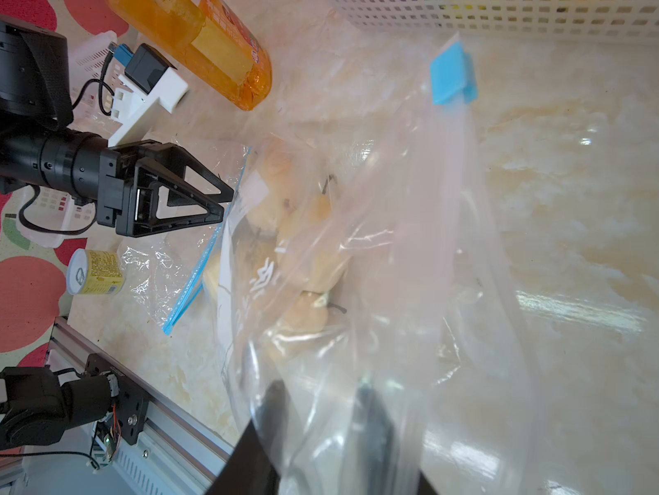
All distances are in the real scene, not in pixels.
pixel (164, 466) ↔ pixel (599, 433) distance:
46.9 centimetres
pixel (530, 456) depth value:
20.7 centimetres
pixel (588, 111) distance to camera:
21.8 centimetres
